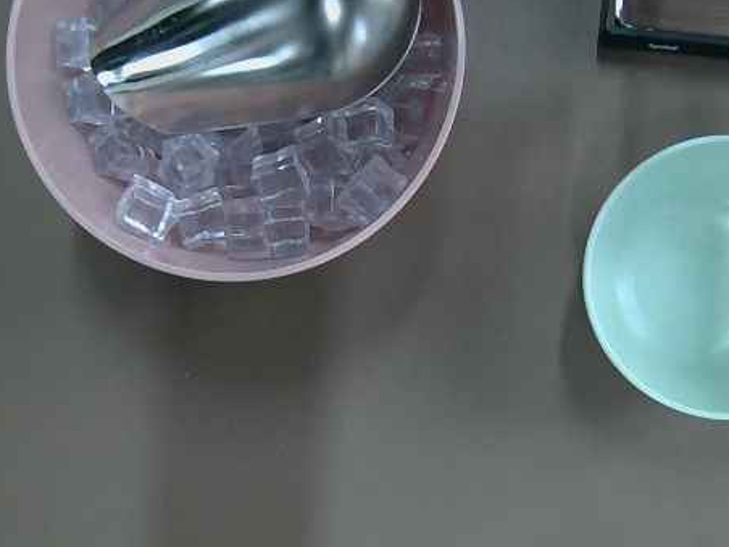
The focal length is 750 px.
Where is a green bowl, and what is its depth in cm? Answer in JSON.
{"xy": [728, 270], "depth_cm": 40.3}
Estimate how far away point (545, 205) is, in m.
0.417
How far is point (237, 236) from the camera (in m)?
0.368
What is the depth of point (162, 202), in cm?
36.2
